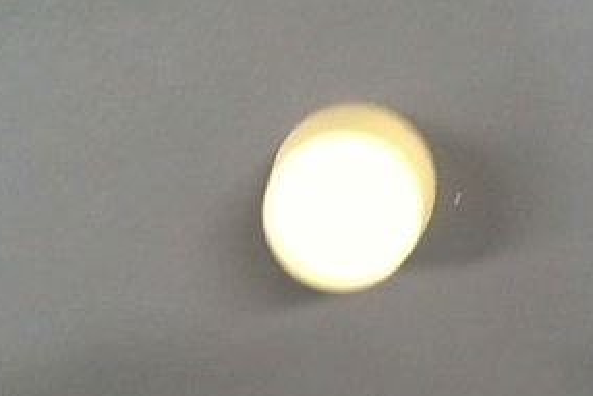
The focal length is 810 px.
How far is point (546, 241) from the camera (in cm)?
37.6
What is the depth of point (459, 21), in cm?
35.3
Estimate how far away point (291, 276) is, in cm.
38.1
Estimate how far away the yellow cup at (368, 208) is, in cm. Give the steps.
Real span ≈ 6.0 cm
Opposite edges: (274, 161), (422, 235)
Span in the image = √((422 - 274)² + (235 - 161)²) = 165 px
Distance = focal length · real span / span in the image = 810 · 6.0 / 165 = 29.5 cm
